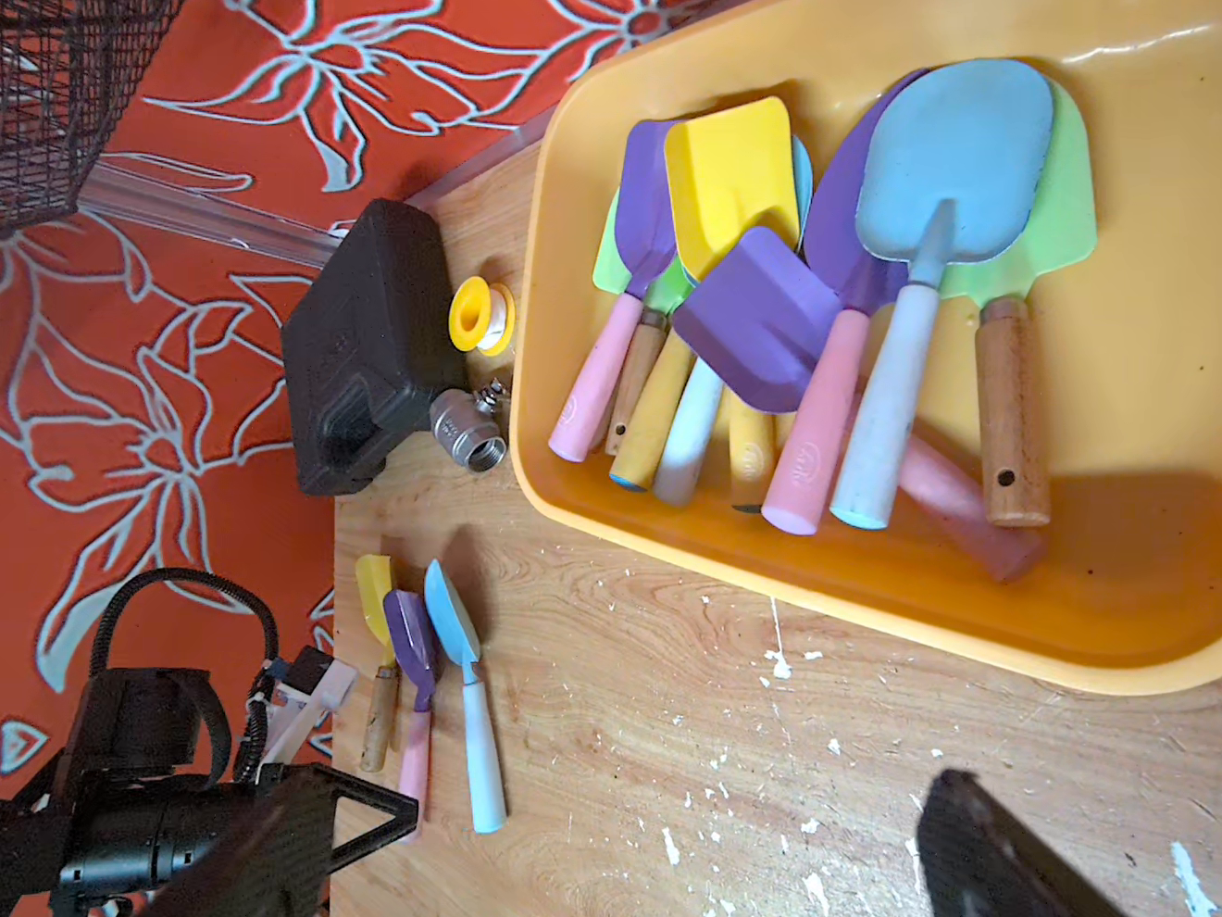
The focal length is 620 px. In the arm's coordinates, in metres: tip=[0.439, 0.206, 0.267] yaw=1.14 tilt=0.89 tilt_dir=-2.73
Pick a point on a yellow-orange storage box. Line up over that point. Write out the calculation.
Yellow-orange storage box: at (1201, 295)
Where the gripper would land: (960, 640)
Error right in the image ≈ 0.069 m
Error up in the image ≈ 0.120 m
Image right, in the arm's axes = (cos(yaw), sin(yaw)) = (cos(1.14), sin(1.14)) = (0.418, 0.909)
Image up, in the arm's axes = (-sin(yaw), cos(yaw)) = (-0.909, 0.418)
Move = error right * image right + error up * image up = 0.069 * (0.418, 0.909) + 0.120 * (-0.909, 0.418) = (-0.080, 0.113) m
Goal = tip + move = (0.439, 0.206) + (-0.080, 0.113) = (0.359, 0.319) m
Length of the move = sqrt((-0.080)^2 + 0.113^2) = 0.138 m
Lined up to begin with (within 0.02 m)? 0.138 >= 0.02, so no
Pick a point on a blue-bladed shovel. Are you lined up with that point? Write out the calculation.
Blue-bladed shovel: at (956, 170)
Where the gripper would land: (960, 640)
Error right in the image ≈ -0.007 m
Error up in the image ≈ 0.183 m
Image right, in the arm's axes = (cos(yaw), sin(yaw)) = (cos(1.14), sin(1.14)) = (0.418, 0.909)
Image up, in the arm's axes = (-sin(yaw), cos(yaw)) = (-0.909, 0.418)
Move = error right * image right + error up * image up = -0.007 * (0.418, 0.909) + 0.183 * (-0.909, 0.418) = (-0.169, 0.070) m
Goal = tip + move = (0.439, 0.206) + (-0.169, 0.070) = (0.270, 0.276) m
Length of the move = sqrt((-0.169)^2 + 0.070^2) = 0.183 m
Lined up (within 0.02 m)? 0.183 >= 0.02, so no
